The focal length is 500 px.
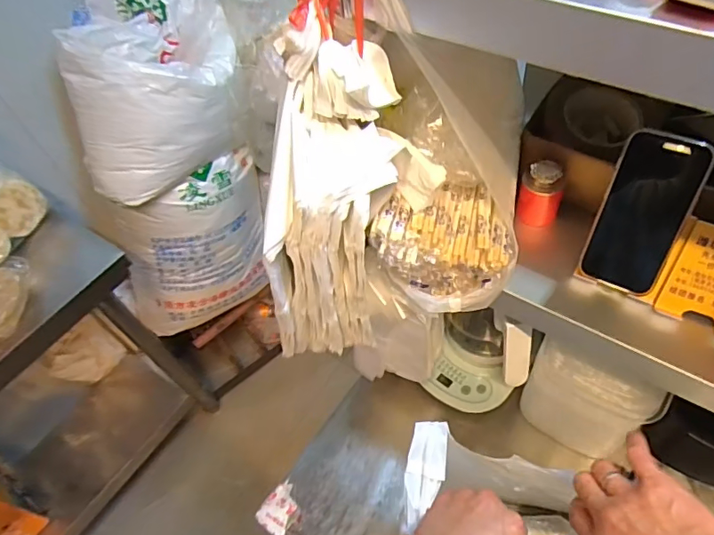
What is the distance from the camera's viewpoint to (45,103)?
1.176 meters

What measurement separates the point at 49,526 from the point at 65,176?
89.2cm

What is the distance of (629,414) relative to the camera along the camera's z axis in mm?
524

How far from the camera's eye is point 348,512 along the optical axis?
2.151 feet

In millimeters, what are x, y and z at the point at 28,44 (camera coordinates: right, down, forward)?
(-706, -482, 1137)

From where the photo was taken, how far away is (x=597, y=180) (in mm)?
508

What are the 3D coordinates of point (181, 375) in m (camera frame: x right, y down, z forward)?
(-0.501, 0.312, 1.465)

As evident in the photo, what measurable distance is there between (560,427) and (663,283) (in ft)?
0.872

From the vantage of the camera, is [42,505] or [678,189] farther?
[42,505]

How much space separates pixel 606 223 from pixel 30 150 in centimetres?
117.0

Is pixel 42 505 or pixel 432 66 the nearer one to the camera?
pixel 432 66

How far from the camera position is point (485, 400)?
700 mm

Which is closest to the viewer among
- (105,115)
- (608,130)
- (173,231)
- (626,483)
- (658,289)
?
(626,483)

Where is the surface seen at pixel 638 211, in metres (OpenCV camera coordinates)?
(0.313, -0.063, 0.529)

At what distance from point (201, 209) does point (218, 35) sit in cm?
37.4

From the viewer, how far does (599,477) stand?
367mm

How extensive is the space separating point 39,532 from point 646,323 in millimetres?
1497

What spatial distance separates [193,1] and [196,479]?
1338 millimetres

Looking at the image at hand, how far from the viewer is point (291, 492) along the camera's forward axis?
0.681 metres

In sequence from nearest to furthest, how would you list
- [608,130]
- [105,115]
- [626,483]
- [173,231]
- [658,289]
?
[626,483], [658,289], [608,130], [105,115], [173,231]

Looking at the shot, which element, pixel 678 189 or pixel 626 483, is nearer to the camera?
pixel 626 483

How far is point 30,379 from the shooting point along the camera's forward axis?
53.21 inches

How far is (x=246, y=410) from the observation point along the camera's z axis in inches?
66.60
